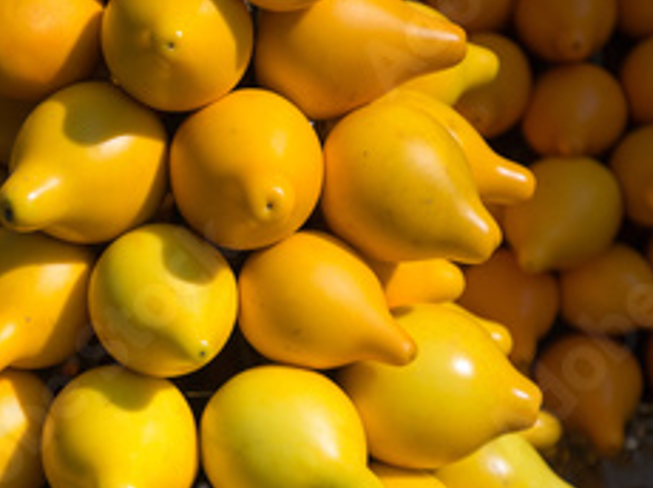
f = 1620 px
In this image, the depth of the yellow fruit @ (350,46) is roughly 0.464 metres.
